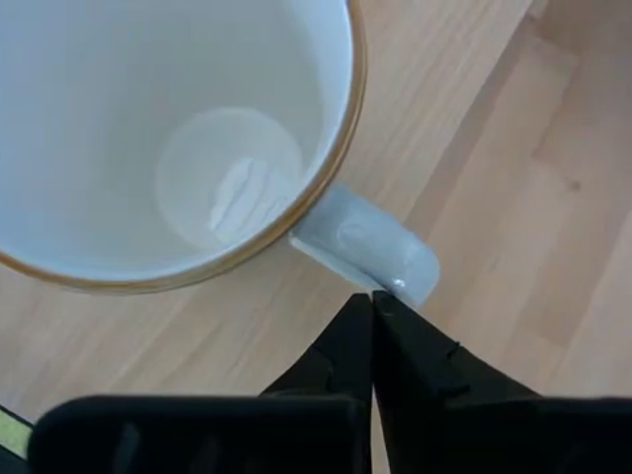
<question>Between the point at (32,396) and the point at (427,366), which is nearer the lens? Tell me briefly.</question>
<answer>Going with the point at (427,366).</answer>
<question>I wonder if the point at (577,285) is further away from the camera than the point at (67,387).</question>
<answer>Yes</answer>
<question>Estimate the distance between the camera and the point at (186,435). No need to be exact. Tell me briefly.</question>
<answer>Its depth is about 4cm.</answer>
<question>What's the range from the camera to the point at (304,345)? No need to be exact. Tell me briefly.</question>
<answer>Its depth is about 20cm.</answer>
<question>Distance of the point at (5,369) from the lens? No need to be exact. Tell me briefly.</question>
<answer>The depth is 19cm.</answer>
<question>Distance of the point at (32,396) relative to the point at (577,285)? No need to be exact. Tell me briefly.</question>
<answer>It comes to 38cm.</answer>
